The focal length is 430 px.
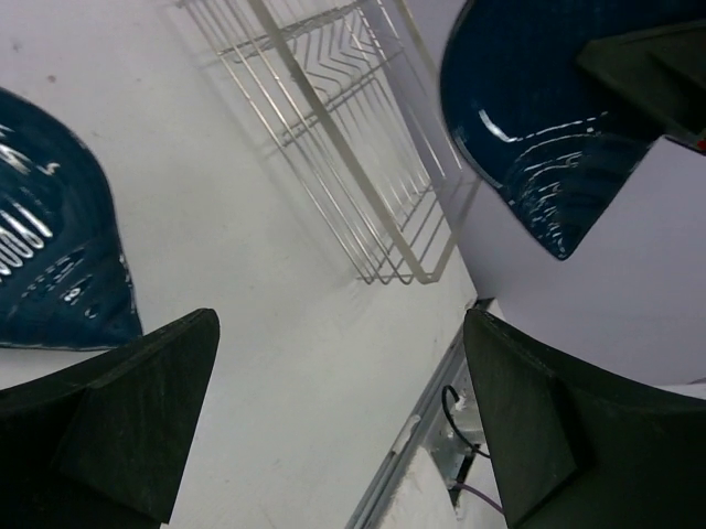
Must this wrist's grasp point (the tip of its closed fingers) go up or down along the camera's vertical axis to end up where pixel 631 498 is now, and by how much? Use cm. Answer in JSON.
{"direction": "down", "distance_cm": 1.8}

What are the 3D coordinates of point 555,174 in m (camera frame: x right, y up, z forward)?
(0.119, 0.057, 0.255)

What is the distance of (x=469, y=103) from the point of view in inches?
8.96

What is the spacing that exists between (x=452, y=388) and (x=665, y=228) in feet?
1.386

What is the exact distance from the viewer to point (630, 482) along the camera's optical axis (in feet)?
0.204

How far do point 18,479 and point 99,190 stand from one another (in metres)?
0.280

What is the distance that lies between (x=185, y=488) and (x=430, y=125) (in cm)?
67.6

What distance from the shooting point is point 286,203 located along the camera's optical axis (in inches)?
18.98

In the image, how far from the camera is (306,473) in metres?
0.424

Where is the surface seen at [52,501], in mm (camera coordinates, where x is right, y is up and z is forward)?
(-51, -39, 72)

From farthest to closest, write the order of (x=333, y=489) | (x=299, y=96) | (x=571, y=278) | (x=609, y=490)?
(x=571, y=278) → (x=299, y=96) → (x=333, y=489) → (x=609, y=490)

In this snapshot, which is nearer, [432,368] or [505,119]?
[505,119]

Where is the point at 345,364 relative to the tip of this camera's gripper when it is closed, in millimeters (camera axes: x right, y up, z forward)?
(-6, -93, 353)

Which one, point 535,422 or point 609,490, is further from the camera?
point 535,422

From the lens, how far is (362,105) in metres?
0.652

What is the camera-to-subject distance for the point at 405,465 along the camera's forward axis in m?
0.544

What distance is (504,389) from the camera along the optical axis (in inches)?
4.30

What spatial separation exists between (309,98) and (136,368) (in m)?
0.368

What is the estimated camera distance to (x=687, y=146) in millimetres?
244

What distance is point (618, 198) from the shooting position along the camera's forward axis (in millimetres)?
684

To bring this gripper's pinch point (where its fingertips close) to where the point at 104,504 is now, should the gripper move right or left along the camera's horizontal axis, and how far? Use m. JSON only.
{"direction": "left", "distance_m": 0.043}

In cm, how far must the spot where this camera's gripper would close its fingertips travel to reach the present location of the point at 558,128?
18.2

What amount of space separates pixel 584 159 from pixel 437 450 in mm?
469

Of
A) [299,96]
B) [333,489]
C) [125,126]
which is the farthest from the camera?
[299,96]

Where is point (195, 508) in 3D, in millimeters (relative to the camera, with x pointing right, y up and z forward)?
(-125, -186, 333)

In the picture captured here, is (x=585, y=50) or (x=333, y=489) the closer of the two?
(x=585, y=50)

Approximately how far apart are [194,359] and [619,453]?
0.109 meters
